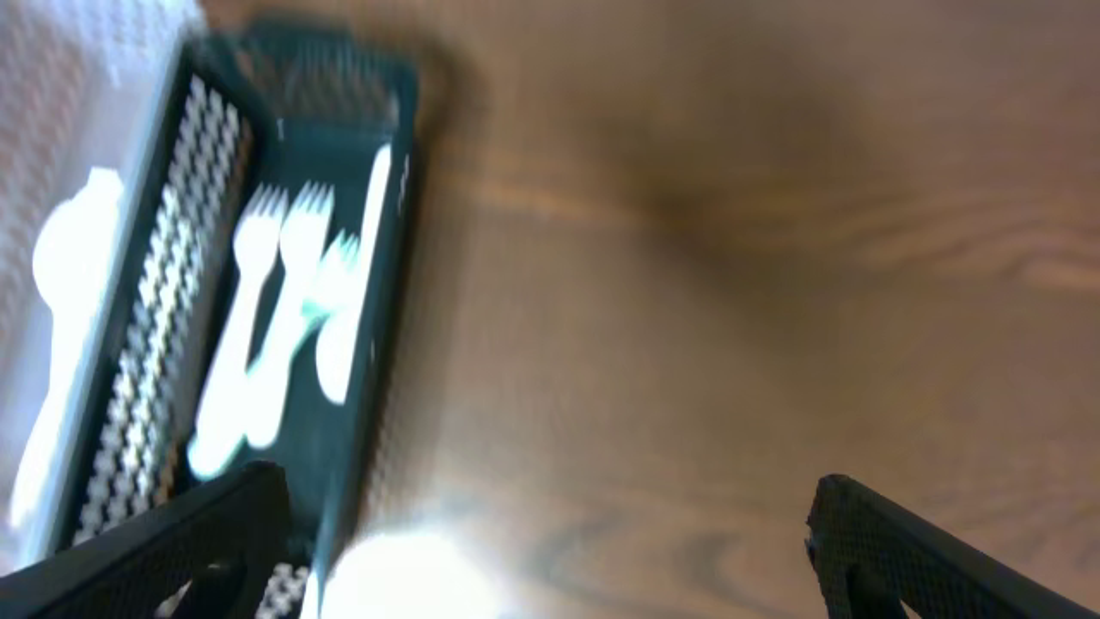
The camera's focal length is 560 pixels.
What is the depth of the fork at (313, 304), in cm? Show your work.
Physical size ≈ 13.6 cm
Edges: (246, 434), (350, 234)
Apparent size = sqrt((350 - 246)^2 + (434 - 234)^2) = 225 px
Depth = focal length * physical size / apparent size = 560 * 13.6 / 225 = 33.8 cm
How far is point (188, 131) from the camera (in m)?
0.29
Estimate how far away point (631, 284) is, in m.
0.36
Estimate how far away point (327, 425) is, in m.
0.34
